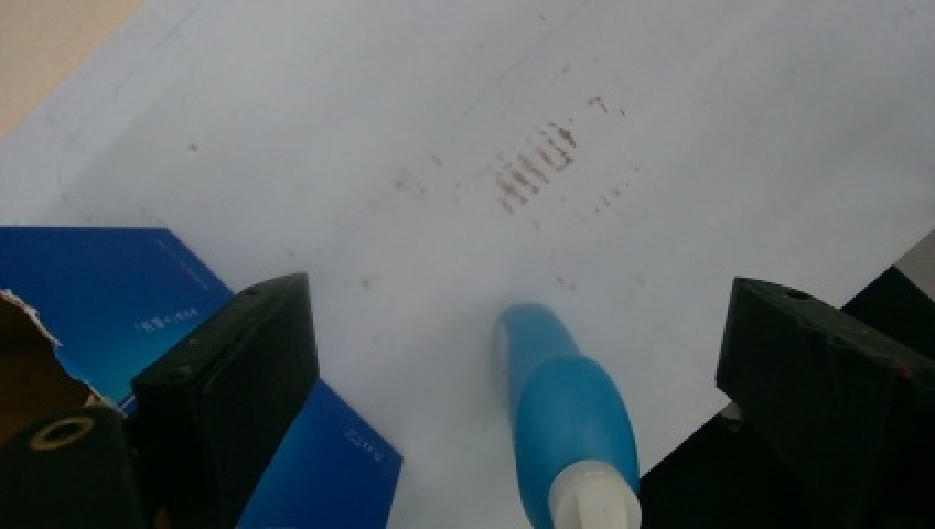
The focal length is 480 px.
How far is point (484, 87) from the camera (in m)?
0.340
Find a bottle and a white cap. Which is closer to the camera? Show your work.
Bottle: at (572, 430), depth ≈ 19.5 cm
White cap: at (592, 499), depth ≈ 17.1 cm
Depths: 17.1 < 19.5
Closer: white cap
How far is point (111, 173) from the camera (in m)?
0.341
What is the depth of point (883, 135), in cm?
35.1
